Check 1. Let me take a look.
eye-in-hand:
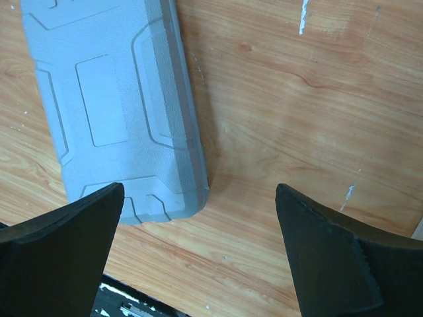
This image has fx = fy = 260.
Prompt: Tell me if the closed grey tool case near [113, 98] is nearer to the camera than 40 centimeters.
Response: Yep.

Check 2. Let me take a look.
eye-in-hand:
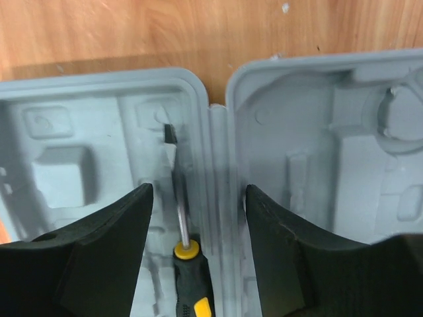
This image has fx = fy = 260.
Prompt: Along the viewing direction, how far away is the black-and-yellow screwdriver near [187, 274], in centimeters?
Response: Roughly 14.8 centimeters.

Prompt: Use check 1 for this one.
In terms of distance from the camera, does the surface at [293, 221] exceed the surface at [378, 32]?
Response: Nope.

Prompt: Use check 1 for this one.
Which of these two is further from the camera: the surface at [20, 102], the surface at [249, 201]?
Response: The surface at [20, 102].

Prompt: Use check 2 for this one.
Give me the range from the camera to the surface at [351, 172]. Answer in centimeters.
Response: Roughly 13.1 centimeters.

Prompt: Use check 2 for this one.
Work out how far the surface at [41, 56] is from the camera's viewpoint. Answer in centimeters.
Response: Roughly 13.4 centimeters.

